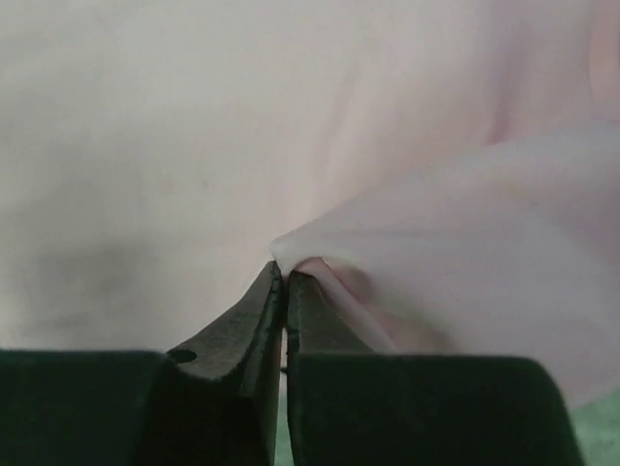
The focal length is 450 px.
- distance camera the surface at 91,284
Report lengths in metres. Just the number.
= 0.355
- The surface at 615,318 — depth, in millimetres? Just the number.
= 244
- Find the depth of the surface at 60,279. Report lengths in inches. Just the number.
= 14.3
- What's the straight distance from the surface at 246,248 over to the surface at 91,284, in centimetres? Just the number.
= 14.1
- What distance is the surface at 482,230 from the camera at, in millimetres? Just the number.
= 244
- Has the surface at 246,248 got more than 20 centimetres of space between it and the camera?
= Yes.
